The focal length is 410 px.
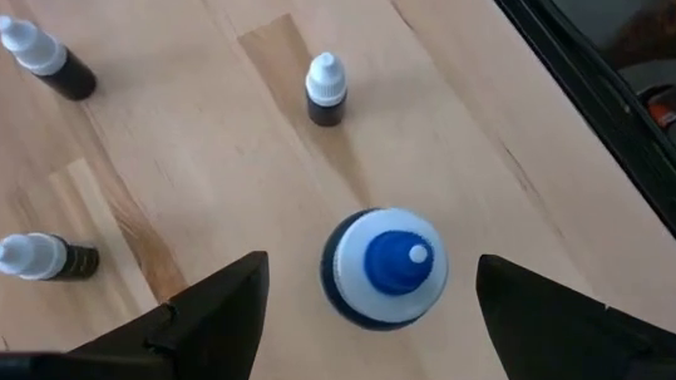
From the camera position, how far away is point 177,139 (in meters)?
0.200

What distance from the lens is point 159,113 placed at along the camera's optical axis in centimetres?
20.4

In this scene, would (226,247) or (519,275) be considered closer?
(519,275)

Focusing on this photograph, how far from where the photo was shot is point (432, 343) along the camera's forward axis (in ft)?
0.588

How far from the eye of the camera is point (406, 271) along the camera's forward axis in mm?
81

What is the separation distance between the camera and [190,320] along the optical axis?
67 millimetres

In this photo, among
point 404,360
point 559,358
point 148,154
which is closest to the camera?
point 559,358

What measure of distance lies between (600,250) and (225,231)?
178 millimetres

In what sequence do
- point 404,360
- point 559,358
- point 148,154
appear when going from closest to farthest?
point 559,358, point 404,360, point 148,154

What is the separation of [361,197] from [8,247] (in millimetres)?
139

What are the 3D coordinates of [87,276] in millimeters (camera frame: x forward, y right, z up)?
(181, -112, -39)

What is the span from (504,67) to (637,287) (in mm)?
126

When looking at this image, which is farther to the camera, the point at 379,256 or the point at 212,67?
the point at 212,67

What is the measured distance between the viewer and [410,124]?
0.670 feet

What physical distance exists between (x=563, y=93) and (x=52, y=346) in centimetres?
27.3

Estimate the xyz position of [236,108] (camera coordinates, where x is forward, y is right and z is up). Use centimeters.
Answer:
(20.5, -5.1, 4.1)

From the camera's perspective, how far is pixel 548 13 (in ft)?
0.728

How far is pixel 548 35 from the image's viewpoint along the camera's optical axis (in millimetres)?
219

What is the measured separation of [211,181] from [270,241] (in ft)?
0.134

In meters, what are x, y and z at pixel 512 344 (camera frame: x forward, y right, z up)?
(0.089, 0.039, -0.035)

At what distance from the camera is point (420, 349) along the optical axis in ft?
0.585

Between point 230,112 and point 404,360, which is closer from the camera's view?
point 404,360
